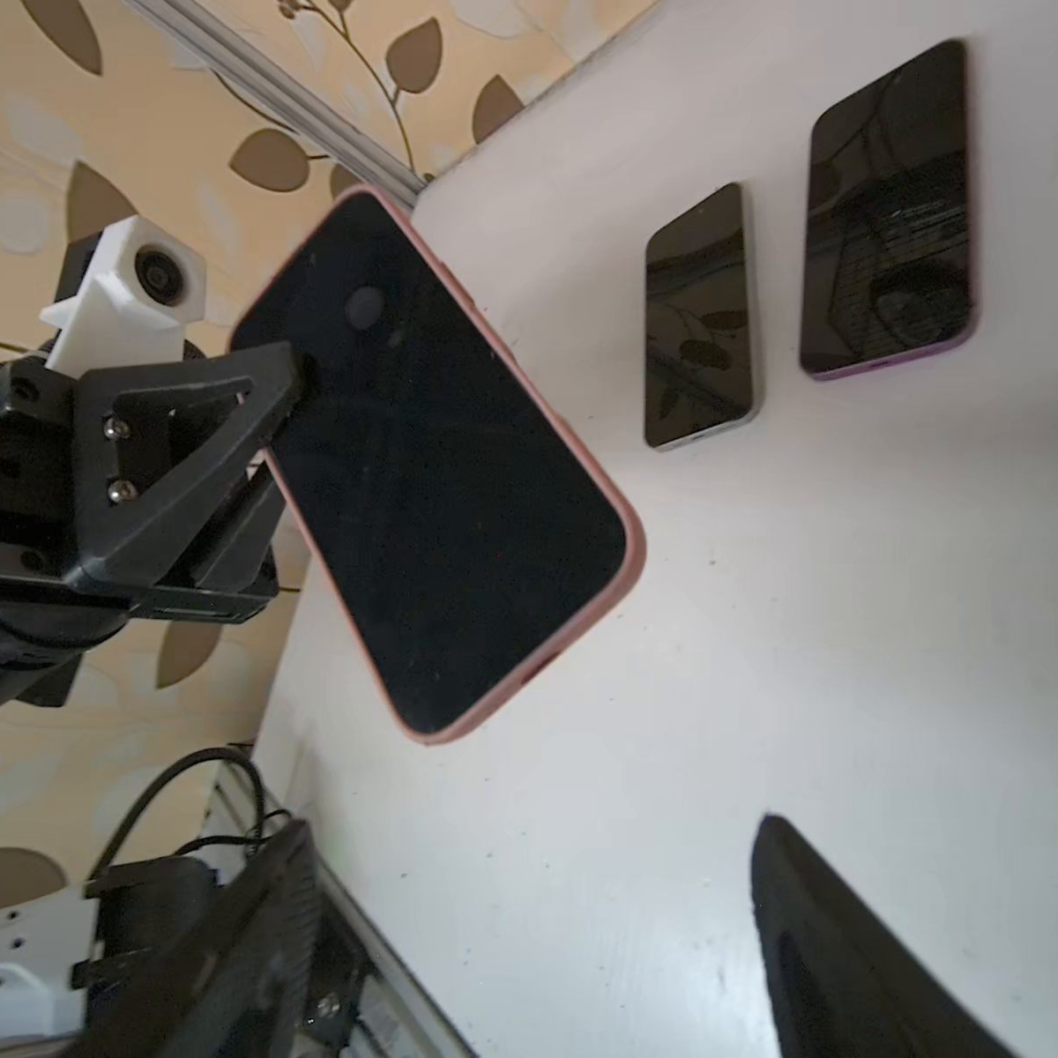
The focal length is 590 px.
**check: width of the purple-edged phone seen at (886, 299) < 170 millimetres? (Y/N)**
Y

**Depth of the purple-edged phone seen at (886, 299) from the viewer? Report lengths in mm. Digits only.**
265

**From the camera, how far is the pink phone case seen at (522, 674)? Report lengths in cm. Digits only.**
13.2

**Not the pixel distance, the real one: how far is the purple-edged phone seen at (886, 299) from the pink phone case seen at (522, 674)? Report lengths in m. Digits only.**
0.241

